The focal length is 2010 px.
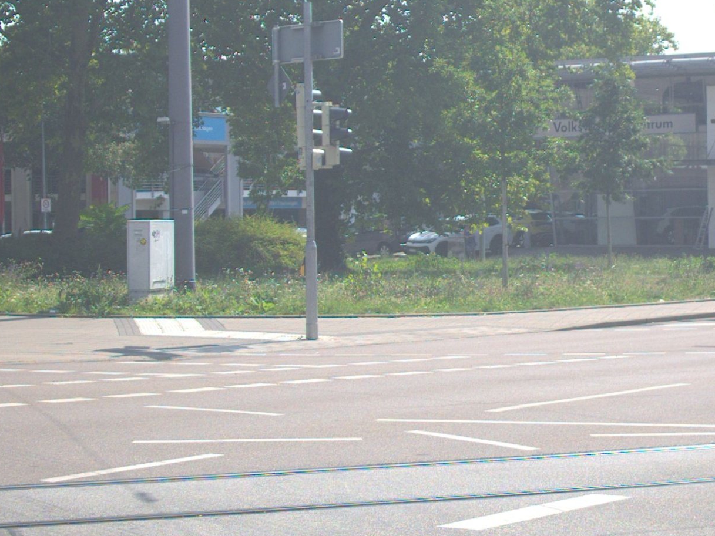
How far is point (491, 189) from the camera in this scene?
184ft

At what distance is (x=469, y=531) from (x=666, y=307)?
2307 centimetres

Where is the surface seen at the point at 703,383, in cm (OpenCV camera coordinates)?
(302, 100, 1751)

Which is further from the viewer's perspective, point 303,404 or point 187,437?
point 303,404

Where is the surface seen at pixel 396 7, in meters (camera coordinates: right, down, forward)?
(0.95, -6.31, 48.94)

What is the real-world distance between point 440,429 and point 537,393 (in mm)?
2704

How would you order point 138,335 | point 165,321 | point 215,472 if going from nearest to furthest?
point 215,472 → point 138,335 → point 165,321

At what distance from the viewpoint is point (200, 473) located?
11962 mm

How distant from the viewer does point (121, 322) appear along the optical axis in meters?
28.6

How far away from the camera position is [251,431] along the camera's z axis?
1410 centimetres

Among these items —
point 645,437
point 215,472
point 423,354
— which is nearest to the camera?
point 215,472

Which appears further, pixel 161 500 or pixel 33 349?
pixel 33 349

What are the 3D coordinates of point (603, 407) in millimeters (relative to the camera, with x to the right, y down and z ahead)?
(1883, 1066, 15391)

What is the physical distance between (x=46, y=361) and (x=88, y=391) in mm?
4923

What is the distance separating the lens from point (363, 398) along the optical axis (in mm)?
16276

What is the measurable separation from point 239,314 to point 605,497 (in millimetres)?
19057

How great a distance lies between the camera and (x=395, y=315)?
30054mm

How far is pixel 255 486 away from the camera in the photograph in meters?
11.5

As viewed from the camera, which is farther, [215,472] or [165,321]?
[165,321]

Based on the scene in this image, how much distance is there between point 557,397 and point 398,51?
3219 cm

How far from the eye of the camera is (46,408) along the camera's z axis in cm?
1600

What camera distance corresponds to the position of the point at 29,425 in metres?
14.4

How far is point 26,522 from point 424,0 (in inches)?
1554
